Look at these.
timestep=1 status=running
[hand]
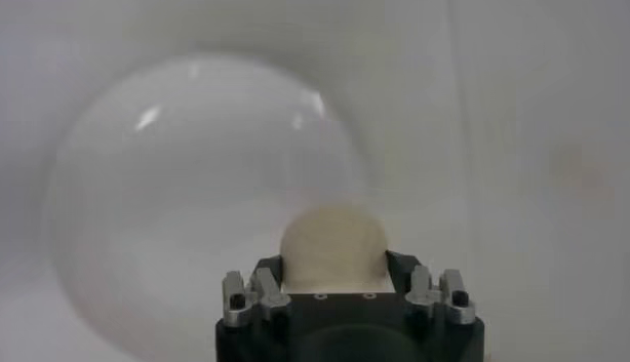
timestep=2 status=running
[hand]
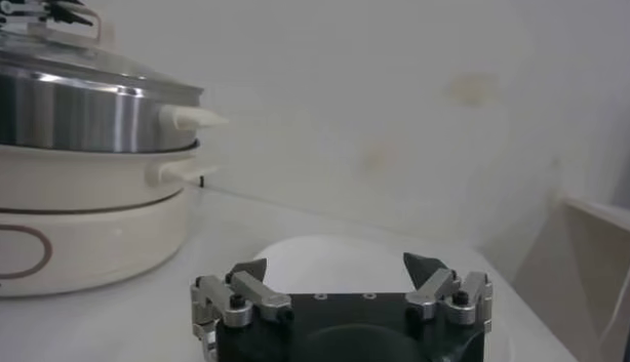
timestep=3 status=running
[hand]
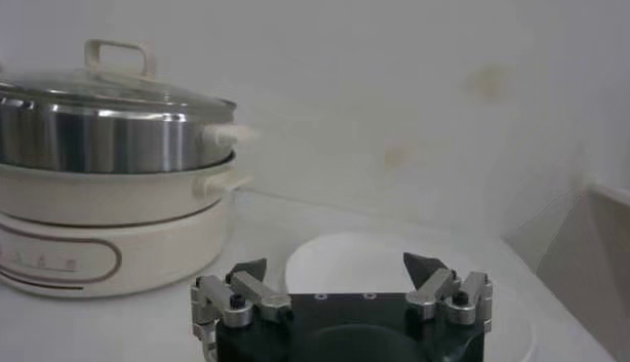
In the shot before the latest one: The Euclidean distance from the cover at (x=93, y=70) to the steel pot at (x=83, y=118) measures 43 millimeters.
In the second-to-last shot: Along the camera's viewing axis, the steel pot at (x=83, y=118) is 301 millimeters out.
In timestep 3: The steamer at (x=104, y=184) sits 344 millimeters from the camera.
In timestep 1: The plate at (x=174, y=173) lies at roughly 347 millimeters from the camera.
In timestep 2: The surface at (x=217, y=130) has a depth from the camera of 740 millimeters.
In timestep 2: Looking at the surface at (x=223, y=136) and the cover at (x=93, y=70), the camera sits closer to the cover at (x=93, y=70).
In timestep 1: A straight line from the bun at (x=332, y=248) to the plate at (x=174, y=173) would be 200 millimeters long.
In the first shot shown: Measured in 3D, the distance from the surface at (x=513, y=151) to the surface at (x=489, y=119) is 62 millimeters.
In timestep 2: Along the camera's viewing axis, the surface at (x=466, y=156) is 685 millimeters out.
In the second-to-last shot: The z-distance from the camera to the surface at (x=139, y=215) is 365 millimeters.
